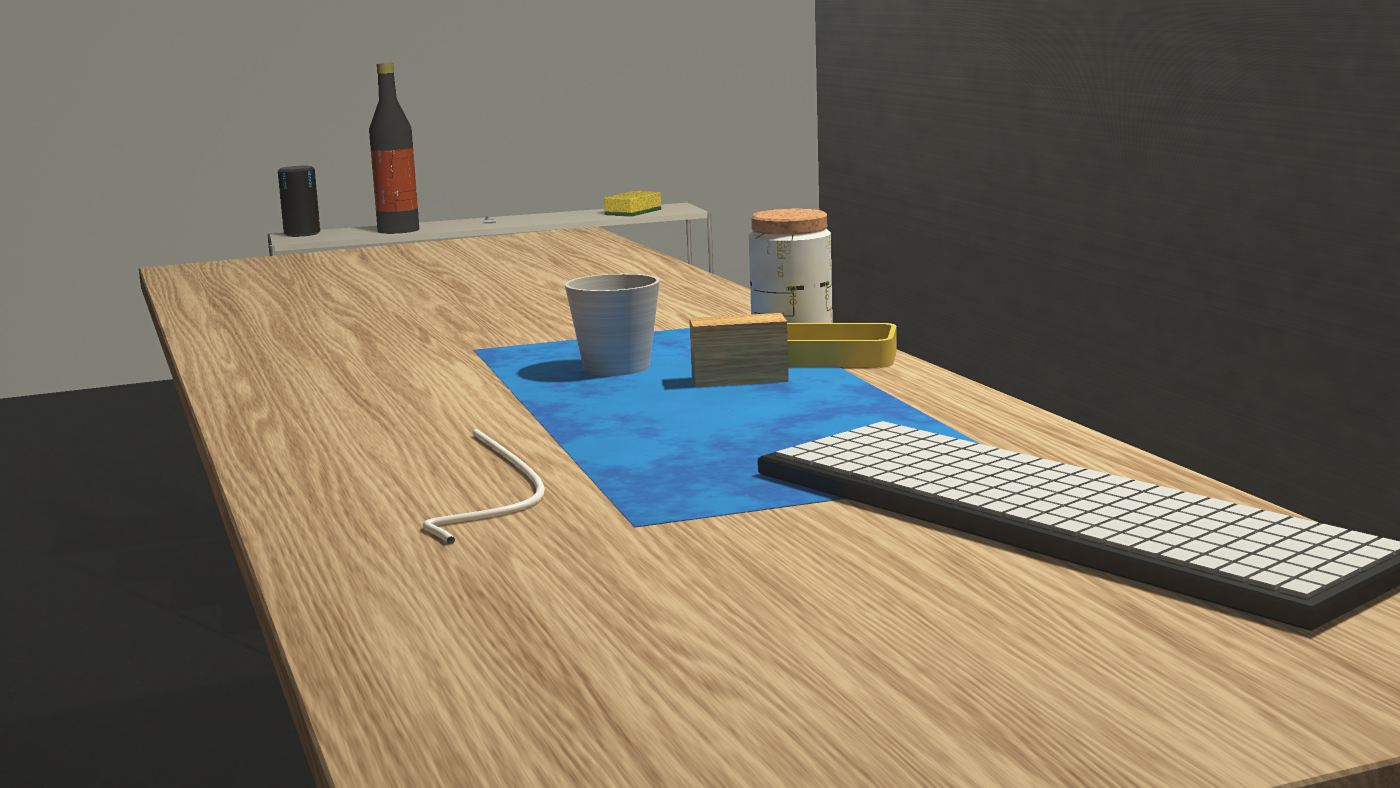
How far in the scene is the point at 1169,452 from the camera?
183.1 centimetres

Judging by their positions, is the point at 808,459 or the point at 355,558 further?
the point at 808,459

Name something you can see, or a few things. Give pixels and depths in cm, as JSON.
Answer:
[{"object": "keyboard", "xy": [1103, 521], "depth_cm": 104.2}, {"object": "tray", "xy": [841, 344], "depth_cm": 153.7}]

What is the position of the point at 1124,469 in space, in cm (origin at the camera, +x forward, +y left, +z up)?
(120.5, -30.1, -5.3)

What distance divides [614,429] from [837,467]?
9.80 inches

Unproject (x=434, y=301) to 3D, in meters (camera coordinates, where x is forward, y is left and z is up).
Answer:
(1.940, 0.303, 0.105)

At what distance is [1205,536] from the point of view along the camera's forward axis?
1007 mm

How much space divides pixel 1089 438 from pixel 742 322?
339 mm

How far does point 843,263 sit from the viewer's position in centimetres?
254.8

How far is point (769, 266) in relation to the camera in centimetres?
162.4

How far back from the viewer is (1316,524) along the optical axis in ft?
3.355

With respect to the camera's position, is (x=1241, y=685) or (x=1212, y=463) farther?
(x=1212, y=463)

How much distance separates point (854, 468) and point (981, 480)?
90 millimetres

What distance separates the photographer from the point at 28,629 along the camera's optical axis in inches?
137.31

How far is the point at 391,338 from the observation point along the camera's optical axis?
1.747 meters

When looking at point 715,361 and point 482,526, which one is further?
point 715,361

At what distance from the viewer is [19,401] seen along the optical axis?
546.1 centimetres

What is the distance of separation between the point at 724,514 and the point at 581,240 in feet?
4.115
